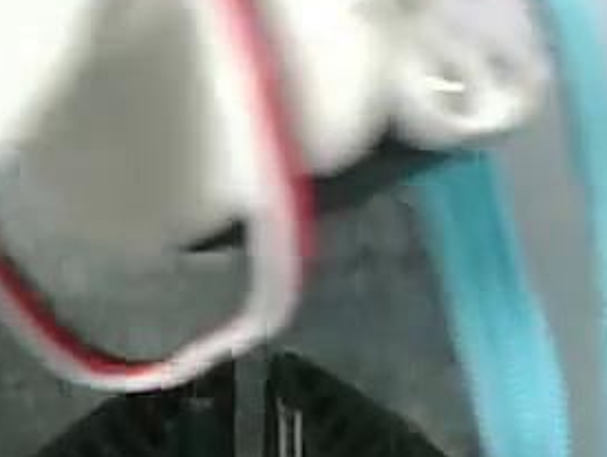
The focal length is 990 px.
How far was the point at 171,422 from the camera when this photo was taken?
115mm

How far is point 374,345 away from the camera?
0.793 feet

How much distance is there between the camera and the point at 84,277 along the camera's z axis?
0.234 metres

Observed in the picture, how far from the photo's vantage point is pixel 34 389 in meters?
0.228

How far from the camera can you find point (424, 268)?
0.811ft

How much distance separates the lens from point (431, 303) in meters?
0.246

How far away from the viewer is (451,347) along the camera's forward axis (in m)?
0.244

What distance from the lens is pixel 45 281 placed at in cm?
23.3
